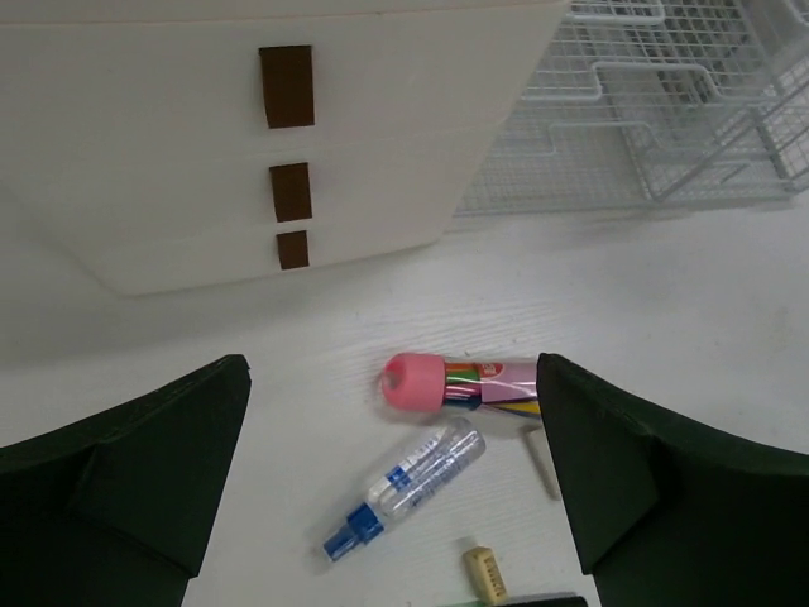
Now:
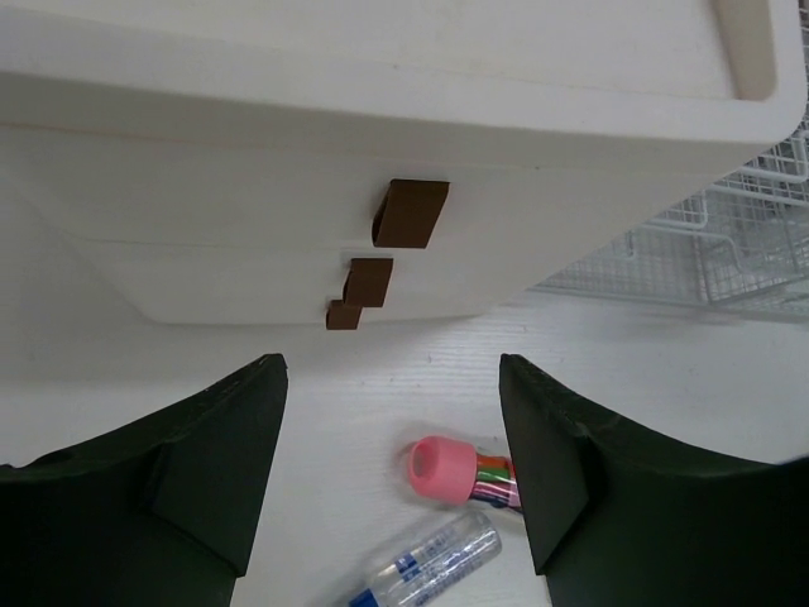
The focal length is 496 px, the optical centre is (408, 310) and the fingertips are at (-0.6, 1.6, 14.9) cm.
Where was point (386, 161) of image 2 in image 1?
[244, 26]
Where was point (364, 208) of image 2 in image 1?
[251, 94]
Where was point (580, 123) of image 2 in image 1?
out of view
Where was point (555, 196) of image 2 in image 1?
[416, 52]
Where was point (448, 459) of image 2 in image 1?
[416, 372]
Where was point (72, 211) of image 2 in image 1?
out of view
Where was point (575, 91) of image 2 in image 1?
out of view
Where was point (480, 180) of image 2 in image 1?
[338, 38]
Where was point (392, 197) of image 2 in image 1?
[266, 71]
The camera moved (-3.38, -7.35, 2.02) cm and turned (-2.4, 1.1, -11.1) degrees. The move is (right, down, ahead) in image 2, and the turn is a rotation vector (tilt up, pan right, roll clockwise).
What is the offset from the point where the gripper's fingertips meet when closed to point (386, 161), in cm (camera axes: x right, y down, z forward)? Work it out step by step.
Same point in image 1: (244, 26)
Lens distortion: small
Without the rotation = (244, 26) rotated by (2.4, -1.1, 11.1) degrees = (291, -32)
Disparity in y = -32 − 161 = -193 px
Pixels from centre = -32 − 310 = -342 px
Depth = (focal length × move down − pixels from centre × move ahead) ÷ disparity = (496 × (-7.35) − (-342) × 2.02) ÷ (-193) = (-3645.6 − (-690.84)) ÷ (-193) = -2954.76 ÷ (-193) = 15.3 cm
Right of the camera = (x − centre x) × depth ÷ focal length = (386 − 408) × 15.3 ÷ 496 = -0.7 cm
Down from the camera = (y − centre y) × depth ÷ focal length = (161 − 310) × 15.3 ÷ 496 = -4.6 cm
From the fingertips = (right, down, depth) − fingertips = (-0.7, -4.6, 15.3) − (-0.6, 1.6, 14.9) = (-0.1, -6.2, 0.4) cm
Between the fingers? no
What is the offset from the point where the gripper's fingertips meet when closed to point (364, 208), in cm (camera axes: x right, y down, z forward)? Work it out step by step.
Same point in image 1: (251, 94)
Lens distortion: small
Without the rotation = (251, 94) rotated by (2.4, -1.1, 11.1) degrees = (285, 40)
Disparity in y = 40 − 208 = -168 px
Pixels from centre = 40 − 310 = -270 px
Depth = (focal length × move down − pixels from centre × move ahead) ÷ disparity = (496 × (-7.35) − (-270) × 2.02) ÷ (-168) = (-3645.6 − (-545.4)) ÷ (-168) = -3100.2 ÷ (-168) = 18.5 cm
Right of the camera = (x − centre x) × depth ÷ focal length = (364 − 408) × 18.5 ÷ 496 = -1.6 cm
Down from the camera = (y − centre y) × depth ÷ focal length = (208 − 310) × 18.5 ÷ 496 = -3.8 cm
From the fingertips = (right, down, depth) − fingertips = (-1.6, -3.8, 18.5) − (-0.6, 1.6, 14.9) = (-1.0, -5.4, 3.6) cm
Between the fingers? no
